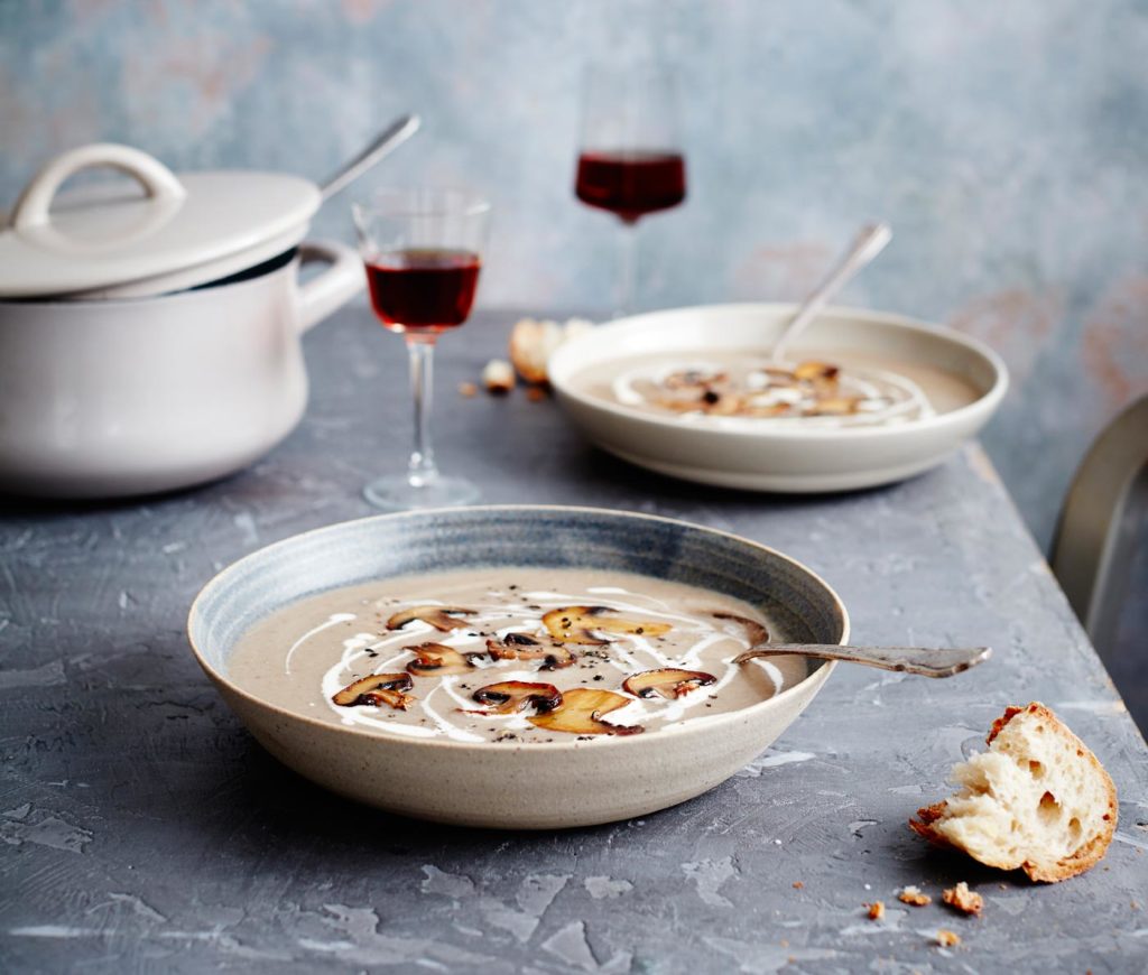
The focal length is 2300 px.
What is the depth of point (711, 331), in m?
1.353
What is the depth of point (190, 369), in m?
1.061
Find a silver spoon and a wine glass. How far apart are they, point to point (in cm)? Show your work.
Silver spoon: at (880, 657), depth: about 77.6 cm
Wine glass: at (420, 309), depth: about 111.4 cm
Gap in the image plane: about 22.9 cm
Depth gap = 111.4 - 77.6 = 33.8 cm
Total distance = sqrt(gap in the image plane^2 + depth gap^2) = sqrt(22.9^2 + 33.8^2) = 40.8 cm
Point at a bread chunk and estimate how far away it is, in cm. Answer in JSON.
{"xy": [1029, 800], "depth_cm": 76.4}
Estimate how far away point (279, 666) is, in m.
0.842
